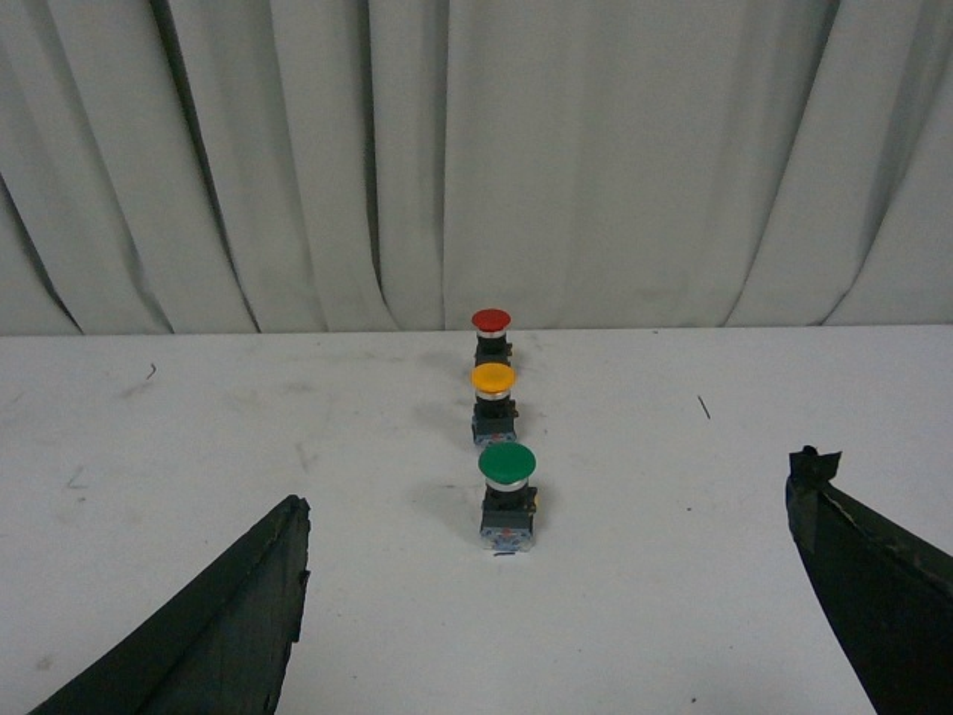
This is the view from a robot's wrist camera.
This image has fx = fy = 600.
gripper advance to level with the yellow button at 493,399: 33.1 cm
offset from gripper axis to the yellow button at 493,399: 0.4 cm right / 19.9 cm down
